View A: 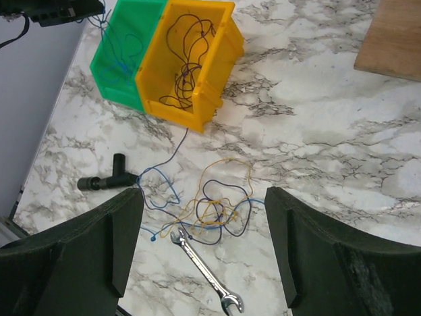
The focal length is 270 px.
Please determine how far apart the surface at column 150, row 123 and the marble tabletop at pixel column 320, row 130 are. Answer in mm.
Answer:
Around 293 mm.
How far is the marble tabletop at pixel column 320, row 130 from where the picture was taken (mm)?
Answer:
Around 350 mm.
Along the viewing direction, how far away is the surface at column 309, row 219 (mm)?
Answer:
Around 94 mm.
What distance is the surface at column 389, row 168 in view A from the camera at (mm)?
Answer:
Around 306 mm.
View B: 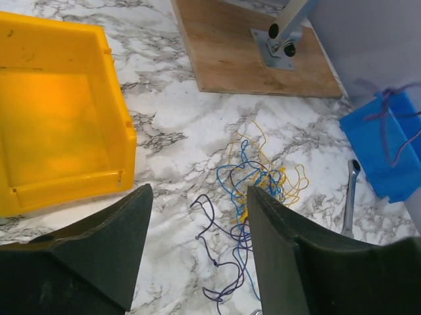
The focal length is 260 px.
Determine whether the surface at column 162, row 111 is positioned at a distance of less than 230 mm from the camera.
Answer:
No.
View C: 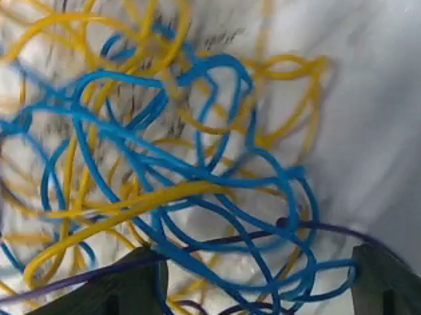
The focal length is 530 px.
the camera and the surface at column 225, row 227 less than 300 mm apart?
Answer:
Yes.
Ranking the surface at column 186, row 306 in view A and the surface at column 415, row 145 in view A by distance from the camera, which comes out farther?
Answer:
The surface at column 186, row 306 in view A.
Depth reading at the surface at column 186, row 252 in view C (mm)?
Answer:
Around 163 mm.
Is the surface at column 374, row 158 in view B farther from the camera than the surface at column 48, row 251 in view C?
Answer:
Yes.
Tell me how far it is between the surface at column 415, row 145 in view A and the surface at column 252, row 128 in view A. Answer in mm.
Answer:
Around 200 mm.
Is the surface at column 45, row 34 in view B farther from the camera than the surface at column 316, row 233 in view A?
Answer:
Yes.
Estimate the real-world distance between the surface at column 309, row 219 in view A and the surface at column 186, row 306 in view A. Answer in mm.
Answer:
Around 357 mm.
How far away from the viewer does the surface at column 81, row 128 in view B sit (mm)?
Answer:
Around 309 mm.
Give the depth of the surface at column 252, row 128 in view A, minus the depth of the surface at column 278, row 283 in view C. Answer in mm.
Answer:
236 mm.
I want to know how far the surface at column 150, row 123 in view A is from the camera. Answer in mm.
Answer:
Around 487 mm.
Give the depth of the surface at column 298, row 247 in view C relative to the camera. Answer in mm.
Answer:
Around 153 mm.
